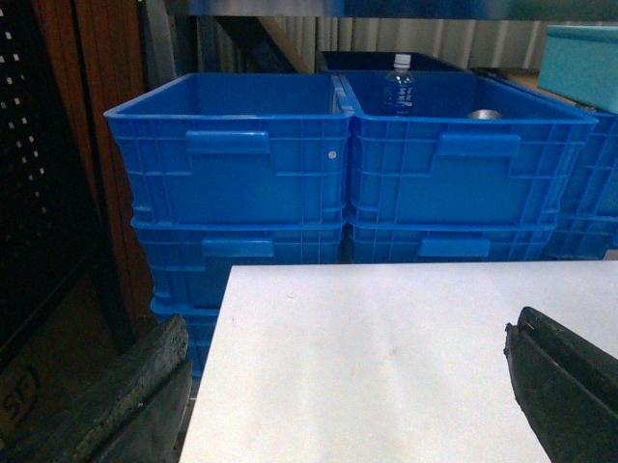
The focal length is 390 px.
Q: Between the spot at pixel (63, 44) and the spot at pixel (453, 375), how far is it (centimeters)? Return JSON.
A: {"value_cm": 94.6}
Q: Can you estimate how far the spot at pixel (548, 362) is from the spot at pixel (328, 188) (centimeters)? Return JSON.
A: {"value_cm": 46.9}
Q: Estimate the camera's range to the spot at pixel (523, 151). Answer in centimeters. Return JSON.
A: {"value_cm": 51.8}
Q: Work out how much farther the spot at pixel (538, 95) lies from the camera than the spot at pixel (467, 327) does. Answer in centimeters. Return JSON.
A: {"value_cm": 19.2}
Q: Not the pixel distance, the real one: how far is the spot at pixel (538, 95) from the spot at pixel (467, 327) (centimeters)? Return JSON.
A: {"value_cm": 44.6}
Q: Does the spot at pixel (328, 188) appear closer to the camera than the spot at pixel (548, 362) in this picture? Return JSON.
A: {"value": false}
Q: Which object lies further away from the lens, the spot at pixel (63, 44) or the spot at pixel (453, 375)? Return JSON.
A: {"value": "spot at pixel (63, 44)"}
